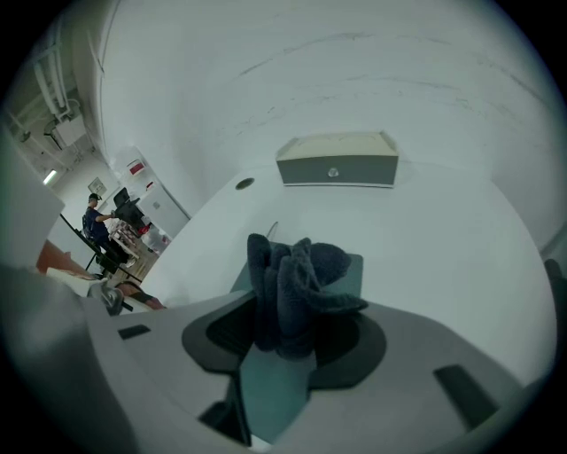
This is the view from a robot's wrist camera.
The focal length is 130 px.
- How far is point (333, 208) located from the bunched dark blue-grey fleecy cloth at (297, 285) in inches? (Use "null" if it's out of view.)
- 6.9 in
